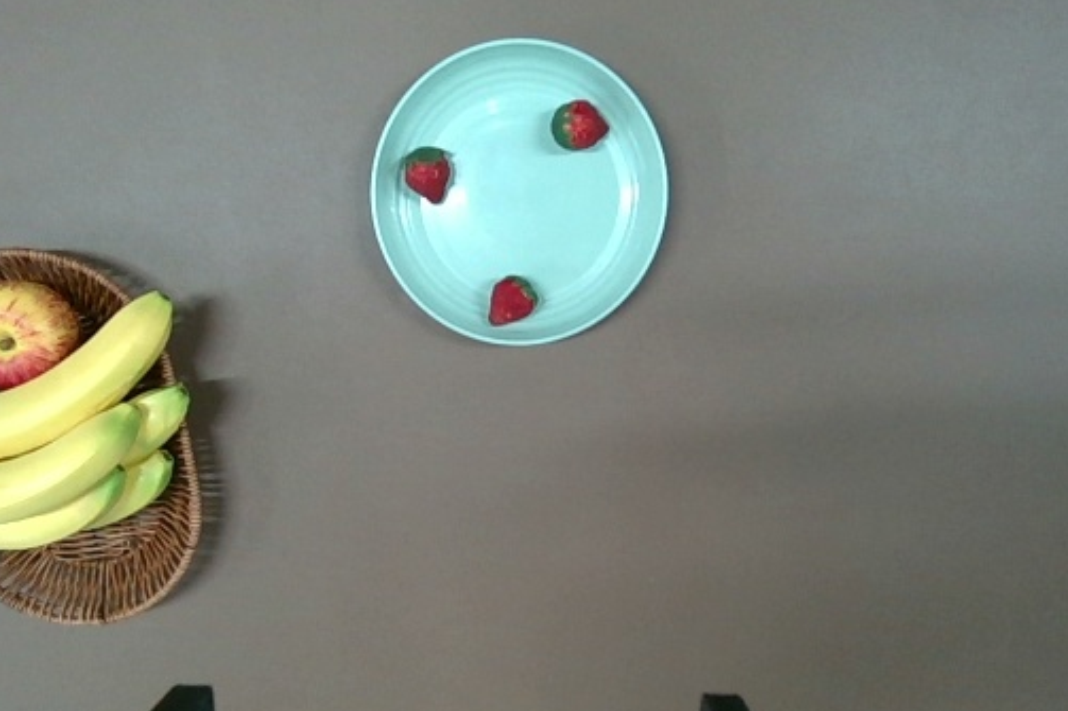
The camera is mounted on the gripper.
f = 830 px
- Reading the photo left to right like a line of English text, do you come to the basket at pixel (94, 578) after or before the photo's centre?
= before
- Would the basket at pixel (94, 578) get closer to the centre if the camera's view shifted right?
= no
